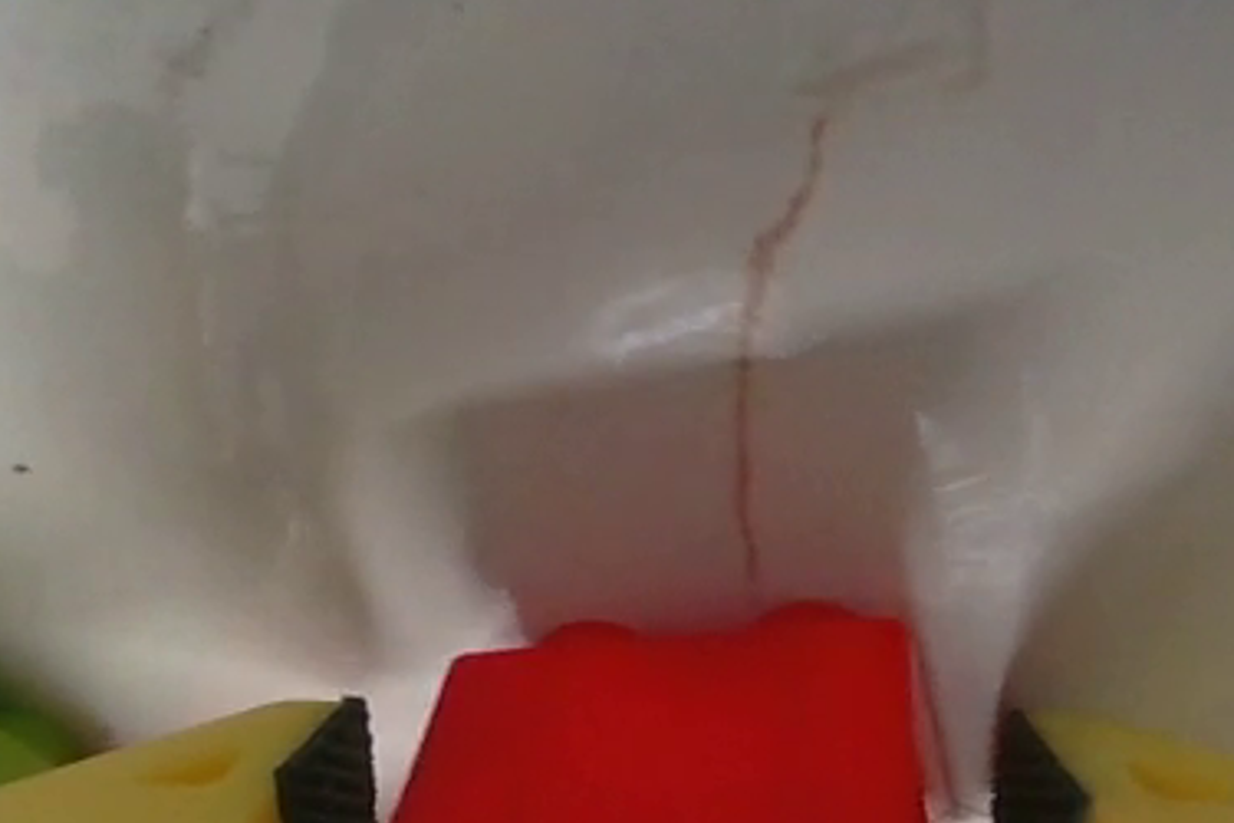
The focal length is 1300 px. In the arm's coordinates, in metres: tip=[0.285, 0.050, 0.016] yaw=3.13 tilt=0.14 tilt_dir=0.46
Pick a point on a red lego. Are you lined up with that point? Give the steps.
Red lego: pixel (659, 735)
Spot straight below the gripper: (686, 768)
Offset right in the image: about -0.001 m
Offset up in the image: about 0.014 m
Image right, in the arm's axes = (cos(yaw), sin(yaw)) = (cos(3.13), sin(3.13)) = (-1.000, 0.012)
Image up, in the arm's axes = (-sin(yaw), cos(yaw)) = (-0.012, -1.000)
Move = offset right * image right + offset up * image up = -0.001 * (-1.000, 0.012) + 0.014 * (-0.012, -1.000) = (0.001, -0.014) m
Goal = tip + move = (0.285, 0.050) + (0.001, -0.014) = (0.286, 0.036) m
Length of the move = sqrt(0.001^2 + (-0.014)^2) = 0.014 m
Lined up (within 0.02 m)? 0.014 < 0.02, so yes
